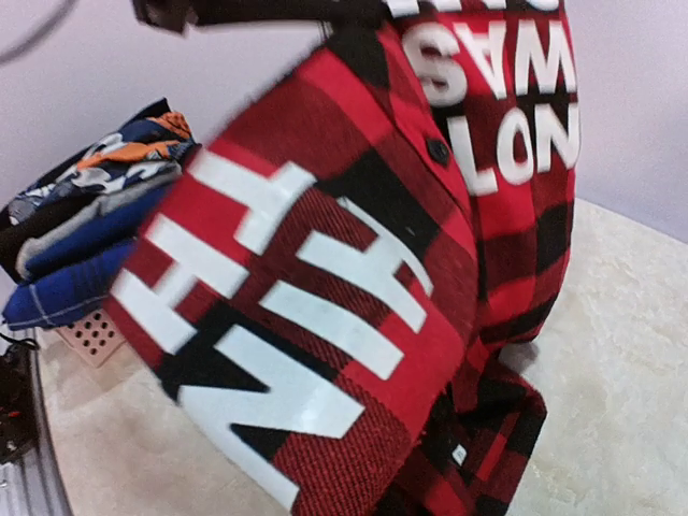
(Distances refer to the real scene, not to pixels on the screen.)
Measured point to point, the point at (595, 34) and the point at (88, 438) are 0.74 m apart.
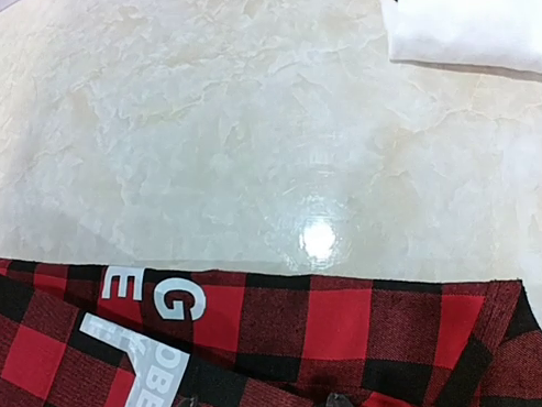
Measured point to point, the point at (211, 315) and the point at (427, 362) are 0.13 m apart.
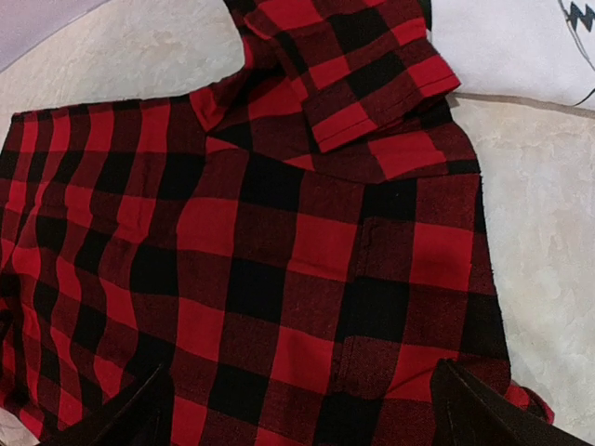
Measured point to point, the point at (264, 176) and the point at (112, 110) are 0.17 m apart.
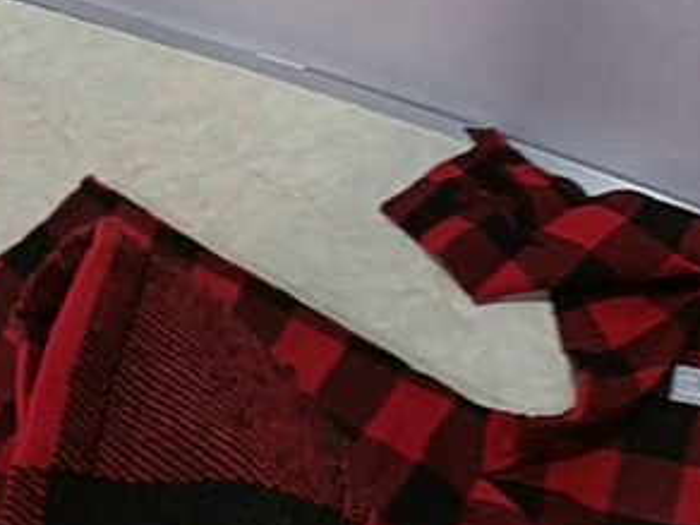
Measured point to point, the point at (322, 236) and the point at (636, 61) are 0.23 m apart.
